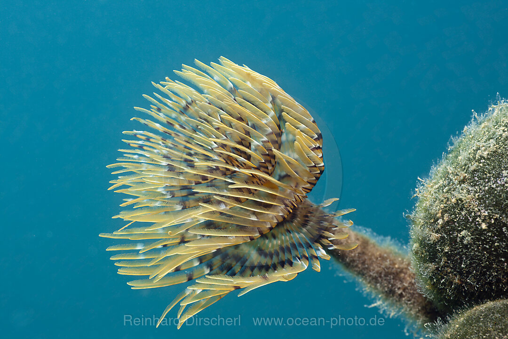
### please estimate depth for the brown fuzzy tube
13.5 centimetres.

